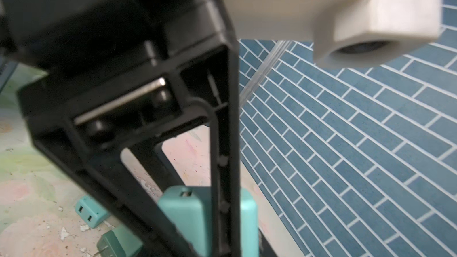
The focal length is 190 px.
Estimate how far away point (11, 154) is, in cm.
28.9
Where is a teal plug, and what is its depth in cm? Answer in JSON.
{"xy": [93, 213], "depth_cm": 27.1}
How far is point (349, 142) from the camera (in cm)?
55.8
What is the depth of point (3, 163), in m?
0.28
